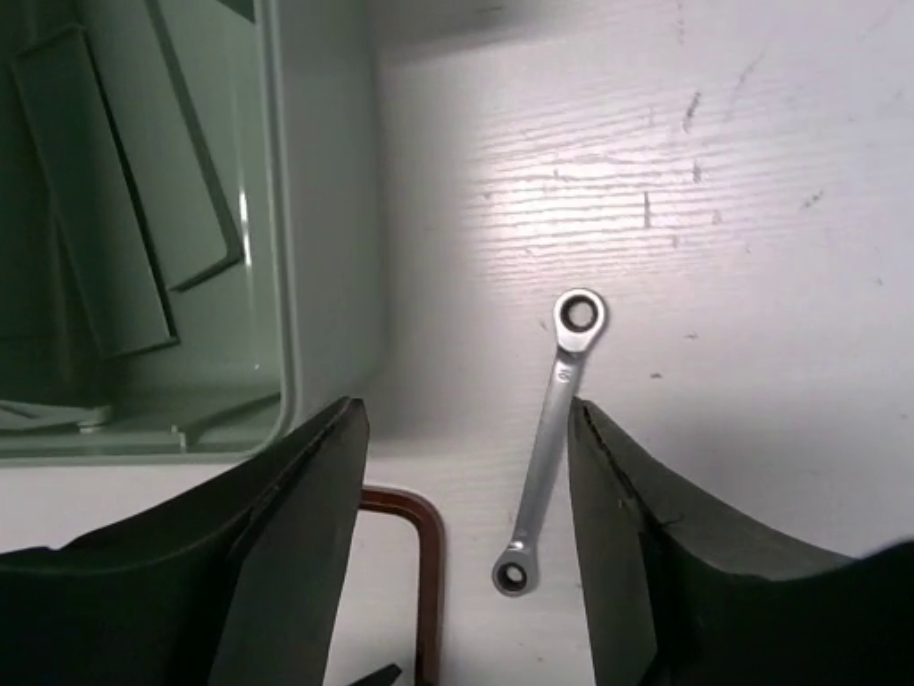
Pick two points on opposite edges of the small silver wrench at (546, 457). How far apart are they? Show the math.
Physical size ≈ 13.8 cm
Edge pixels: (514, 595), (585, 291)
Apparent size = √((585 - 514)² + (595 - 291)²) = 312 px
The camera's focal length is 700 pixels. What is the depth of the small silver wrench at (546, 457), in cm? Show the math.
Distance = focal length · physical size / apparent size = 700 · 13.8 / 312 = 31.0 cm
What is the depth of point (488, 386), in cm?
31.1
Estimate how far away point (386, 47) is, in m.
0.314
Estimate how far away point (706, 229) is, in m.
0.284
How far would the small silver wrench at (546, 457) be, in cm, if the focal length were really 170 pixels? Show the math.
Distance = focal length · physical size / apparent size = 170 · 13.8 / 312 = 7.5 cm
